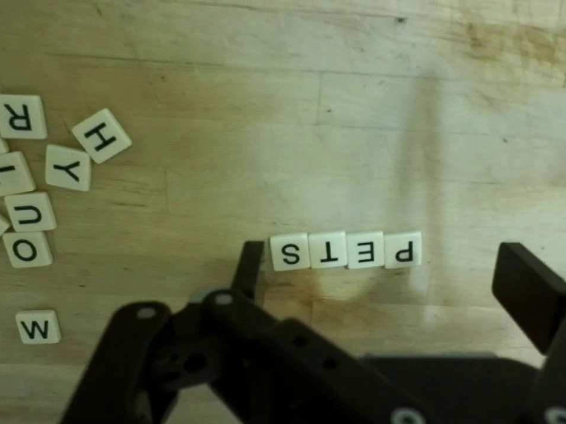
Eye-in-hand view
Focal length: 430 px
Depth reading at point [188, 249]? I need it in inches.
8.6 inches.

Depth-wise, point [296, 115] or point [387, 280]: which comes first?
Point [296, 115].

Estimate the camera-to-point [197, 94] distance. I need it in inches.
7.5 inches.

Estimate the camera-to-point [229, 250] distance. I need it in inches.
8.6 inches.

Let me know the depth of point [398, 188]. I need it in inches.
8.2 inches.

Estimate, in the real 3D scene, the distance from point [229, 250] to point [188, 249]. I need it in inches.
0.8 inches.

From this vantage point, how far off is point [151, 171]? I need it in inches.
8.0 inches.

